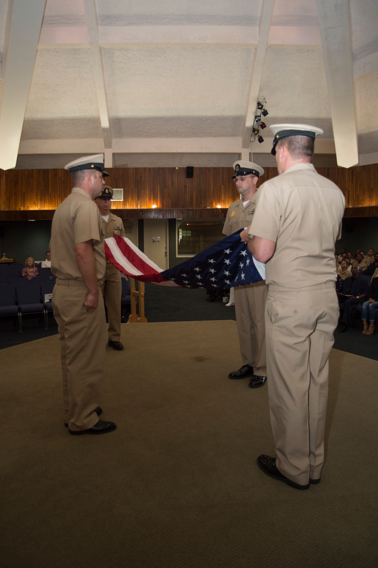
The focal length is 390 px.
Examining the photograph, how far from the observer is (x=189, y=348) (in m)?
4.89

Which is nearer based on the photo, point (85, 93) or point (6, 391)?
point (6, 391)

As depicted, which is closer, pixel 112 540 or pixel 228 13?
pixel 112 540

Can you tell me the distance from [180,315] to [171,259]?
9051mm

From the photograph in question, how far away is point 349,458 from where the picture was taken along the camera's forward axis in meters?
2.34

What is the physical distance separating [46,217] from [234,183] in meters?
7.25

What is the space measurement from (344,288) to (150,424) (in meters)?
5.63

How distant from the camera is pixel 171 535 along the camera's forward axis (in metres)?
1.72

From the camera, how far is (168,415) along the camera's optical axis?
9.73 ft

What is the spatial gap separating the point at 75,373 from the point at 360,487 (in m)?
1.80

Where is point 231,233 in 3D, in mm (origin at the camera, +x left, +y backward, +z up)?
(-407, -3710, 479)

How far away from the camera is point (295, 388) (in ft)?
6.32

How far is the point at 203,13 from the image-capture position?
35.3 feet

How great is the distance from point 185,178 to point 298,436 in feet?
46.8

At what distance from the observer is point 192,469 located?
2.25 m

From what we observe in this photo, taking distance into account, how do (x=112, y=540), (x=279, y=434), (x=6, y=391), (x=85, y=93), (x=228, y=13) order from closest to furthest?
(x=112, y=540) < (x=279, y=434) < (x=6, y=391) < (x=228, y=13) < (x=85, y=93)

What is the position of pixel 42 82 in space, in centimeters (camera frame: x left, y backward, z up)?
(463, -1227, 636)

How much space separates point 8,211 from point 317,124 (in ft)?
38.9

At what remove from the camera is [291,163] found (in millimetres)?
2010

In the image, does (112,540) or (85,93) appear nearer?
(112,540)

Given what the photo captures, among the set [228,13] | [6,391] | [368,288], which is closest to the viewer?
[6,391]

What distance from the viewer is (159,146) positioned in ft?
48.0

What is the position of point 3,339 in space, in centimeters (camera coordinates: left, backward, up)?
(273, -576, -82)
